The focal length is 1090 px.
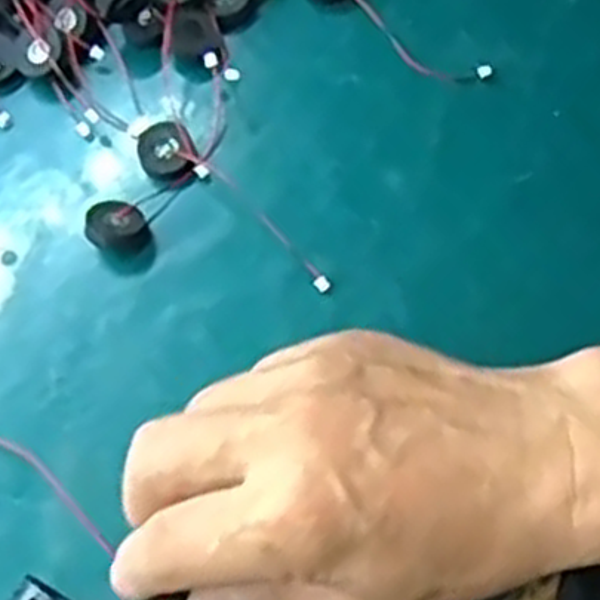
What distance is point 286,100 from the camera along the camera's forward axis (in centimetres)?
42.7

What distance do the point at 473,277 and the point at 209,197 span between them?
0.10 meters

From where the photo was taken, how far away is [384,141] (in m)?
0.42

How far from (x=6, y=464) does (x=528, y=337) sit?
0.609 ft

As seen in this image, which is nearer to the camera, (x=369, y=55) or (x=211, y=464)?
(x=211, y=464)

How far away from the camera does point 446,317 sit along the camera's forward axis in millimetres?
396

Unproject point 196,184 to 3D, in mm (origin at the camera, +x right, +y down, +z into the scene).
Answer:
(-39, -44, 422)

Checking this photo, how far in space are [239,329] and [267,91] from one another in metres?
0.10

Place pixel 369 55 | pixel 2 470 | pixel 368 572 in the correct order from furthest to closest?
pixel 369 55
pixel 2 470
pixel 368 572

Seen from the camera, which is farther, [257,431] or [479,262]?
[479,262]

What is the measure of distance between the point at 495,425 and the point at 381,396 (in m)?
0.03

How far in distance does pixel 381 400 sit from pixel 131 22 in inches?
8.11

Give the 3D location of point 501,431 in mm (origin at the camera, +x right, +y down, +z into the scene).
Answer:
(57, 37, 308)

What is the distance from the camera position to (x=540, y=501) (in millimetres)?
303

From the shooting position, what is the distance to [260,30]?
435 mm

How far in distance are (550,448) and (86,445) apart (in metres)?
0.16

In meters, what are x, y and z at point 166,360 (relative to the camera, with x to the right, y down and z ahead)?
(-0.047, 0.021, 0.394)

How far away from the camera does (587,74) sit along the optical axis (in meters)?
0.42

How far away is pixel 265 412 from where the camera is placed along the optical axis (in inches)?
12.27

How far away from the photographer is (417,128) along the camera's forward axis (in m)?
0.42

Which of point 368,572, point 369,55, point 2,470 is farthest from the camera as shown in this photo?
point 369,55

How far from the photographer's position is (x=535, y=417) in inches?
12.37

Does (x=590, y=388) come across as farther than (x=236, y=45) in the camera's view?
No
